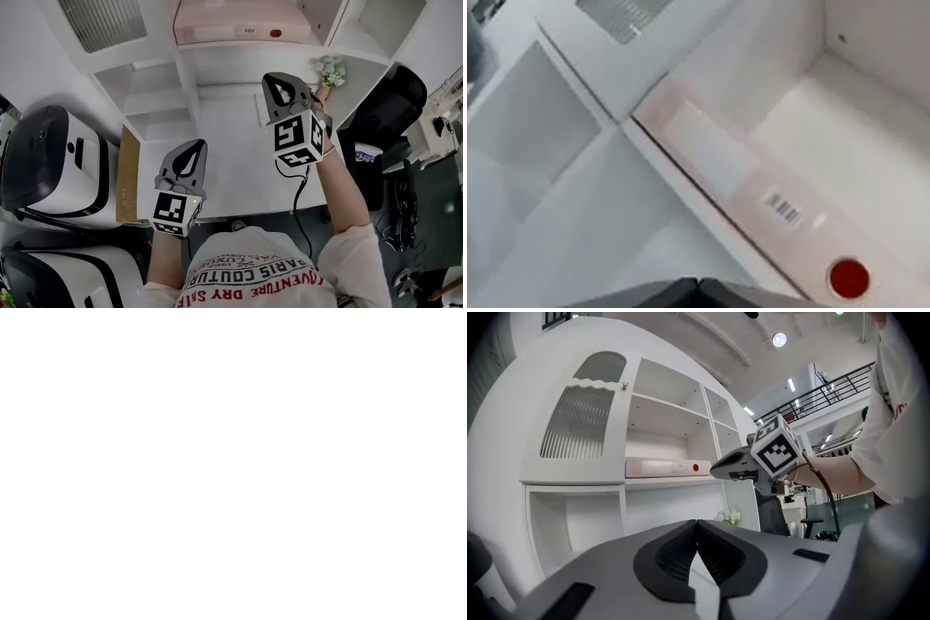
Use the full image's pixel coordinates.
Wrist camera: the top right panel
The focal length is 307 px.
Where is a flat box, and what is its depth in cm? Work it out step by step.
Location: (794, 227)
Edges: (771, 261), (822, 200)
Size in pixels = √((822 − 771)² + (261 − 200)²) = 80 px
True size ≈ 5.3 cm
Depth = focal length × true size / size in pixels = 307 × 5.3 / 80 = 20.3 cm
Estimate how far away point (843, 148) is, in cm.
42.6
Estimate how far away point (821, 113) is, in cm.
45.6
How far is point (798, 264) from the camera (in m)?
0.188
